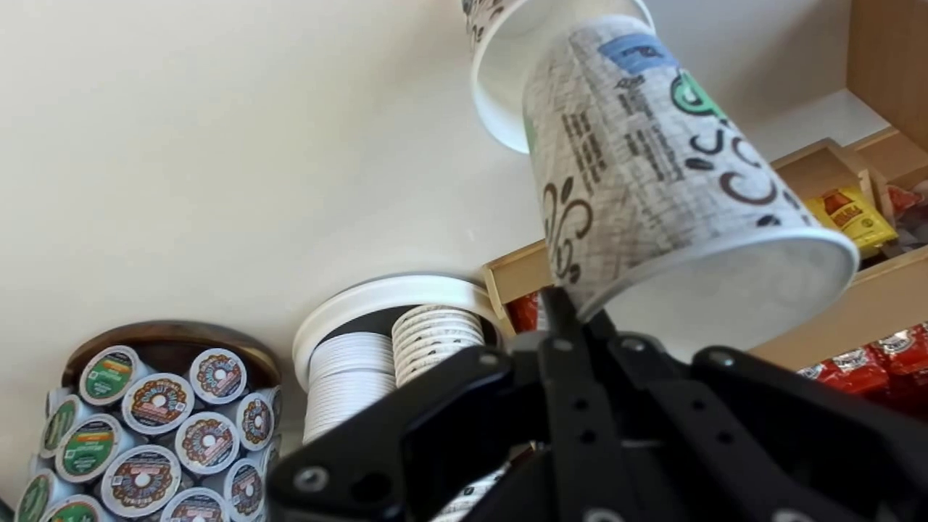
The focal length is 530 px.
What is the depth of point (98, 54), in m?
0.308
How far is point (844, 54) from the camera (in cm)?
40.9
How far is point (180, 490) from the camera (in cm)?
40.4
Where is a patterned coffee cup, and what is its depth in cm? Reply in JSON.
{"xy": [638, 159], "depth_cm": 15.3}
